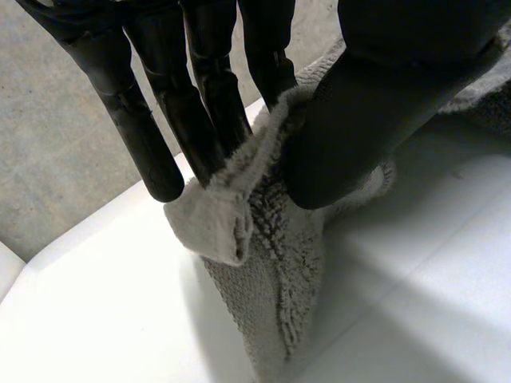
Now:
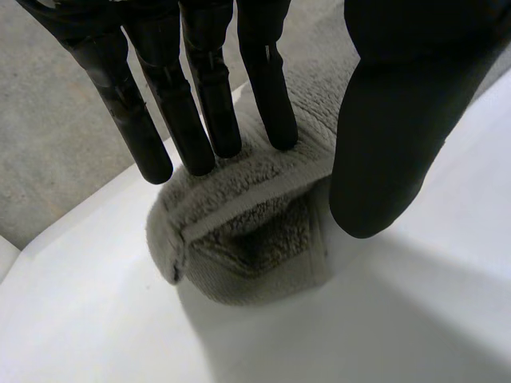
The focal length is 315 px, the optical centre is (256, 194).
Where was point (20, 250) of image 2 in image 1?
[25, 262]
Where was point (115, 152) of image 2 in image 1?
[123, 167]
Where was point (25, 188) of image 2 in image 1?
[34, 201]
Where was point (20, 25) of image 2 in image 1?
[38, 45]
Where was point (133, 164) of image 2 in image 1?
[140, 181]
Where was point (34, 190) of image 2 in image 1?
[43, 203]
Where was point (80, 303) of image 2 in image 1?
[79, 330]
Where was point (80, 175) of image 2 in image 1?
[88, 190]
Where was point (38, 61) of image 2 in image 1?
[53, 79]
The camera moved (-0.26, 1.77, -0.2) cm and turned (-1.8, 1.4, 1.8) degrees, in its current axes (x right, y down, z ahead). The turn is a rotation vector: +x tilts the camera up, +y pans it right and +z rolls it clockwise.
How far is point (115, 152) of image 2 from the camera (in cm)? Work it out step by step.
In image 1: (123, 167)
Lens distortion: small
Corrected for the turn = (123, 167) rotated by (1.8, -1.4, -1.8) degrees = (112, 161)
Disparity in y = 161 − 152 = 9 px, too small to triangulate
Estimated depth ≈ 58.2 cm
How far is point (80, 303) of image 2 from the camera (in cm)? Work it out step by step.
In image 1: (79, 330)
Lens distortion: small
Corrected for the turn = (79, 330) rotated by (1.8, -1.4, -1.8) degrees = (75, 326)
Disparity in y = 326 − 303 = 23 px
Pixels from centre = 326 − 194 = 132 px
Depth = (focal length × move down − pixels from centre × move ahead) / disparity = (315 × 1.77 − 132 × (-0.2)) / 23 = (557.55 − (-26.4)) / 23 = 583.95 / 23 = 25.4 cm
